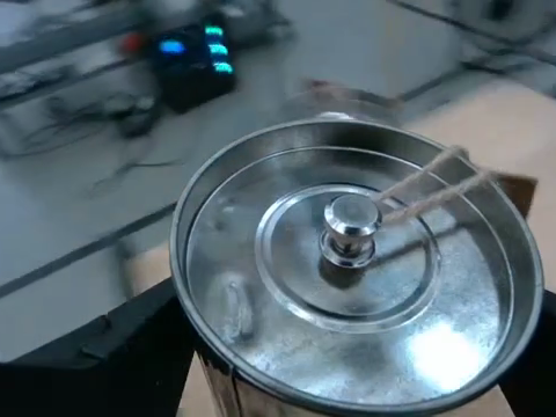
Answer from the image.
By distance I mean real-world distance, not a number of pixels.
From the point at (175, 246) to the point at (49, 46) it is 2.6 m.
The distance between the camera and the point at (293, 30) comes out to 3.1 m.
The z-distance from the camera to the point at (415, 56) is 2.6 m.
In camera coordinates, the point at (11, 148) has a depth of 2.5 m.
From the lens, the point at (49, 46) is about 2.2 m away.
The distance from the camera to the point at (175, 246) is 0.1 m.
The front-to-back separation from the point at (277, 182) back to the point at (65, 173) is 2.1 m.
